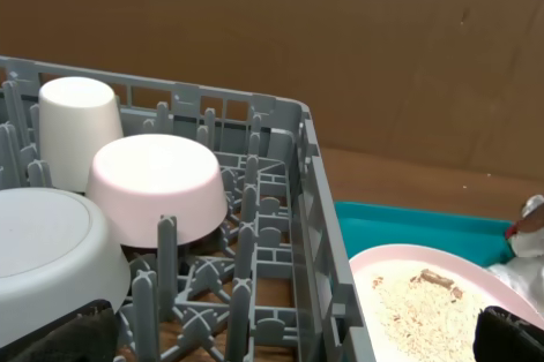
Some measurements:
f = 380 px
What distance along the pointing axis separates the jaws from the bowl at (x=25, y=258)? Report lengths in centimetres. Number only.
9.0
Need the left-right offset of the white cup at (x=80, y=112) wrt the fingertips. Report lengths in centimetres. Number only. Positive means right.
-18.1
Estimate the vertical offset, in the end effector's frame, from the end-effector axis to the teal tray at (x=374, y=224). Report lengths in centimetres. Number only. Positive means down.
16.2
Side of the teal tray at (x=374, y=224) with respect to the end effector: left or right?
right
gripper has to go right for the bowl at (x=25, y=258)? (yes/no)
no
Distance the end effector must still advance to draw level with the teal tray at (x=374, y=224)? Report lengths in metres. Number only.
0.312
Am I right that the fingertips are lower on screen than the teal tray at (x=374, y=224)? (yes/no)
yes
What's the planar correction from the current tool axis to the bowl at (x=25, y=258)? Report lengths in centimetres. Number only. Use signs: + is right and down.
[-14.3, 4.8]
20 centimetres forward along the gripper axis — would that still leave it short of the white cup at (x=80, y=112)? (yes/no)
yes
